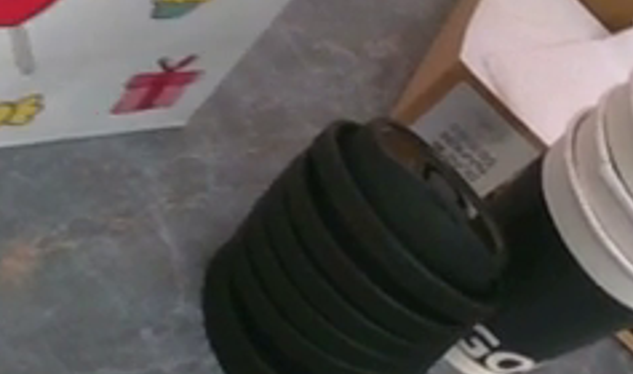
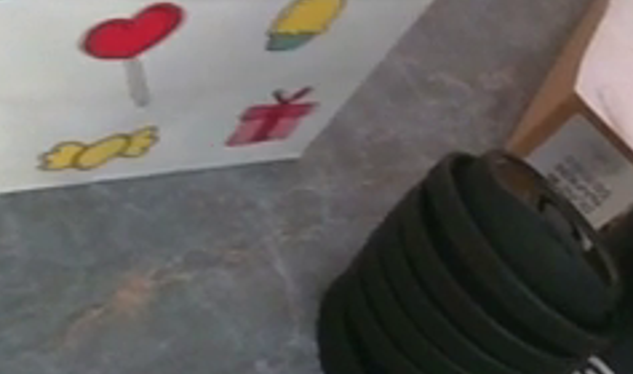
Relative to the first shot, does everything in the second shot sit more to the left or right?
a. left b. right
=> b. right
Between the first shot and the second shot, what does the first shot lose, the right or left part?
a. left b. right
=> a. left
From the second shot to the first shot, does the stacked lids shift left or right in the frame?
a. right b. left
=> b. left
